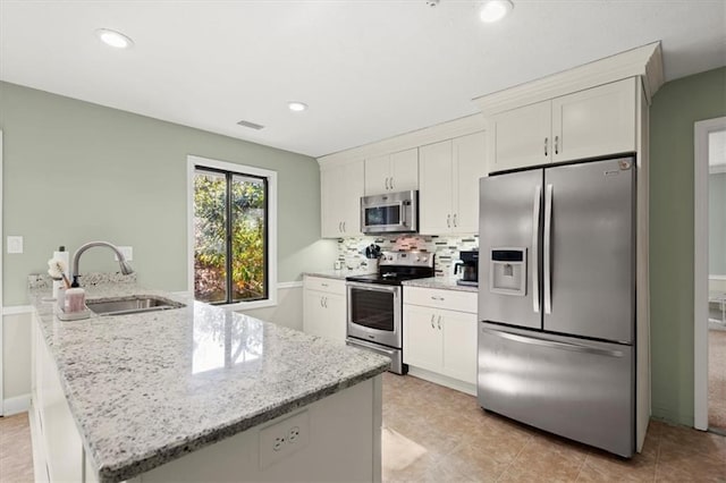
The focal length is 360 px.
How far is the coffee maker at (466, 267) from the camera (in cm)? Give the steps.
Edge pixels: (467, 250), (466, 284)
Actual span ≈ 30.2 cm
Span in pixels = √((467 - 466)² + (284 - 250)²) = 34 px
Distance = focal length · actual span / span in pixels = 360 · 30.2 / 34 = 319.8 cm
